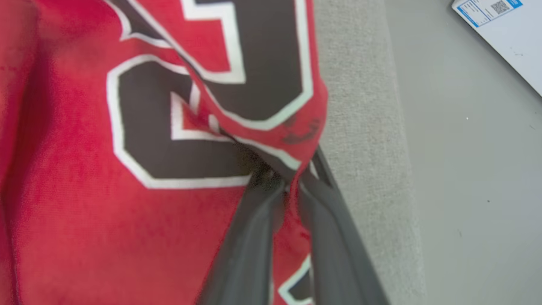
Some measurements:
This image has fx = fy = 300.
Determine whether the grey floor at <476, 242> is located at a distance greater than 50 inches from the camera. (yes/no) no
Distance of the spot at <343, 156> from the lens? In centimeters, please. Its depth is about 17.6 centimeters.
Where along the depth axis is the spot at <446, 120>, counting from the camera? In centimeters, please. 61.5 centimeters from the camera.
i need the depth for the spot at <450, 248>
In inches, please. Its depth is about 22.9 inches.
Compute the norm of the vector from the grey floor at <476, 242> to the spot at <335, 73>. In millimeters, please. About 625 millimeters apart.
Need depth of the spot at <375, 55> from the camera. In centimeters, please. Depth: 18.9 centimeters.
